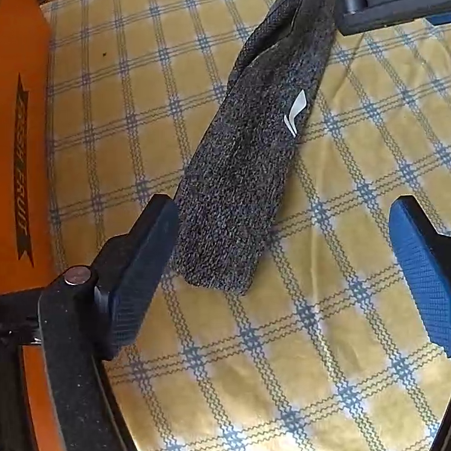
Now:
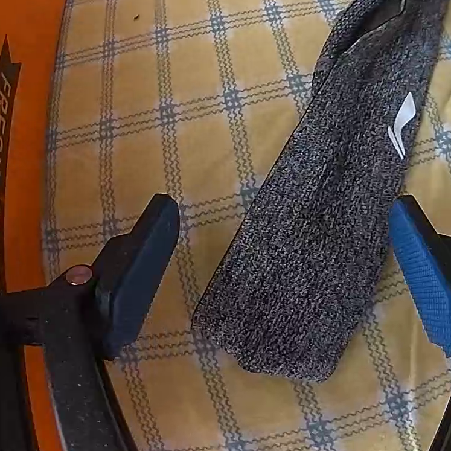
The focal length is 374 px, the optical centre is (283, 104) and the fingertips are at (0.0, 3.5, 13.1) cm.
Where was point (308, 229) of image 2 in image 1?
[223, 183]
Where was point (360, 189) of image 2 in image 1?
[261, 157]
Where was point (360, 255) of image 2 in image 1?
[261, 199]
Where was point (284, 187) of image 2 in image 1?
[206, 157]
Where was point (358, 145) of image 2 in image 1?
[261, 129]
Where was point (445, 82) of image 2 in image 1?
[334, 80]
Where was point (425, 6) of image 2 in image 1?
[318, 24]
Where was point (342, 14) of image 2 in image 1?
[249, 38]
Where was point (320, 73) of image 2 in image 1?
[231, 82]
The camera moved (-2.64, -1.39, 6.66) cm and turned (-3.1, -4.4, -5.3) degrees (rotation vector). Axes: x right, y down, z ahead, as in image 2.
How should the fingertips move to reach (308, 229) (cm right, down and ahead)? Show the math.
Same point in image 1: (223, 183)
Lens distortion: small
With the camera's turn undone = (223, 183) rotated by (3.1, 4.4, 5.3) degrees = (247, 157)
Disparity in y = 157 − 229 = -72 px
Pixels from centre = 157 − 104 = 53 px
Depth = (focal length × move down − pixels from centre × move ahead) / disparity = (374 × (-1.39) − 53 × 6.66) / (-72) = (-519.86 − 352.98) / (-72) = -872.84 / (-72) = 12.1 cm
Right of the camera ≈ 0.8 cm
Down from the camera ≈ 4.2 cm
From the fingertips = (right, down, depth) − fingertips = (0.8, 4.2, 12.1) − (0.0, 3.5, 13.1) = (0.8, 0.7, -1.0) cm
Would closing now pinch that exact spot? yes
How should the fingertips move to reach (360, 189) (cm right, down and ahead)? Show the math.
Same point in image 1: (261, 157)
Lens distortion: small
With the camera's turn undone = (261, 157) rotated by (3.1, 4.4, 5.3) degrees = (286, 136)
Disparity in x = 286 − 360 = -74 px
Pixels from centre = 286 − 283 = 3 px
Depth = (focal length × move right − pixels from centre × move ahead) / disparity = (374 × (-2.64) − 3 × 6.66) / (-74) = (-987.36 − 19.98) / (-74) = -1007.34 / (-74) = 13.6 cm
Right of the camera = (x − centre x) × depth / focal length = (360 − 283) × 13.6 / 374 = 2.8 cm
Down from the camera = (y − centre y) × depth / focal length = (189 − 104) × 13.6 / 374 = 3.1 cm
From the fingertips = (right, down, depth) − fingertips = (2.8, 3.1, 13.6) − (0.0, 3.5, 13.1) = (2.8, -0.4, 0.5) cm
Would closing now pinch that exact spot? maybe
